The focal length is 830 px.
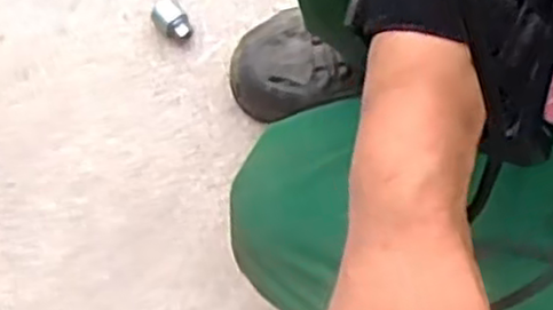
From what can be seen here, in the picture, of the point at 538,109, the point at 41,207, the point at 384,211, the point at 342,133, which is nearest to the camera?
the point at 384,211

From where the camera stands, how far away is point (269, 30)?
2.463 ft

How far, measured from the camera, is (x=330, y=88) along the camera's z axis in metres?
0.719

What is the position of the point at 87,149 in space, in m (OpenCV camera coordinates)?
(-0.171, -0.005, 0.756)

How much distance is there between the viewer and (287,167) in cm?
55.3

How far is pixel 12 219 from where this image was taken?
2.422ft

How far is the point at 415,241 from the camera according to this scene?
28.4cm

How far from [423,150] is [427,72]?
1.05 inches

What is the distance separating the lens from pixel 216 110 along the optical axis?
0.769 metres

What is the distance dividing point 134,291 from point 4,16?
0.290 metres

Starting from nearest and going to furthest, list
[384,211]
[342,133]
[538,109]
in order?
[384,211], [538,109], [342,133]

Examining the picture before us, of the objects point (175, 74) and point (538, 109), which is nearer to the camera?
point (538, 109)

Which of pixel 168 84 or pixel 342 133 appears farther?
pixel 168 84

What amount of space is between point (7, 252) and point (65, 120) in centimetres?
12.9

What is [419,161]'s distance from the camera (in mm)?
282

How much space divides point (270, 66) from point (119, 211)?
186mm

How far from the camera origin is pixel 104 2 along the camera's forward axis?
79.6 cm

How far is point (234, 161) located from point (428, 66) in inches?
18.92

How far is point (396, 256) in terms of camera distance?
0.286 m

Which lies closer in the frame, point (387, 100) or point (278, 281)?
point (387, 100)

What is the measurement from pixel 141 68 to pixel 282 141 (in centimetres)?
24.7

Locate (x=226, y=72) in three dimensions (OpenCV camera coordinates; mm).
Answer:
(-47, -77, 781)

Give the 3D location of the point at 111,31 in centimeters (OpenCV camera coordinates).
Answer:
(-15.5, -11.6, 78.9)
